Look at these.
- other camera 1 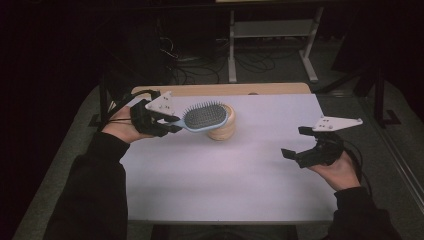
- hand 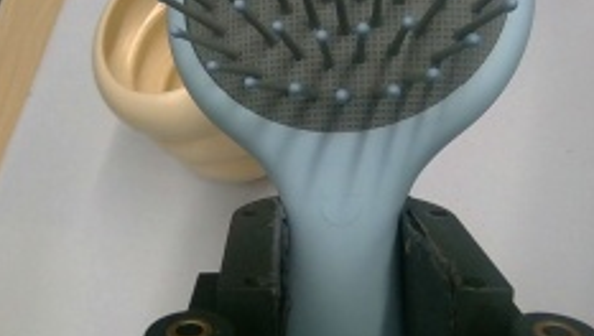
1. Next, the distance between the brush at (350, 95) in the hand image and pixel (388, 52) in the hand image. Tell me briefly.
Close to 10 millimetres.
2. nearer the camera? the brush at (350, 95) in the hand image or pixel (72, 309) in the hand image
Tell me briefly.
The brush at (350, 95) in the hand image, I think.
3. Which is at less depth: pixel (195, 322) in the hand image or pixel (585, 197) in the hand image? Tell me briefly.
Closer: pixel (195, 322) in the hand image
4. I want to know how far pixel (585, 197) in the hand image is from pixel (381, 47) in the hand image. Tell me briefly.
It comes to 228 millimetres.
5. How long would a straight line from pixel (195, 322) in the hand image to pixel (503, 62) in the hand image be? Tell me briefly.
Estimated: 67 millimetres.
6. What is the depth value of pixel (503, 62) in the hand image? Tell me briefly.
Its depth is about 97 millimetres.
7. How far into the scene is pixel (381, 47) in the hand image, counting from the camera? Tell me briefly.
Roughly 96 millimetres from the viewpoint.
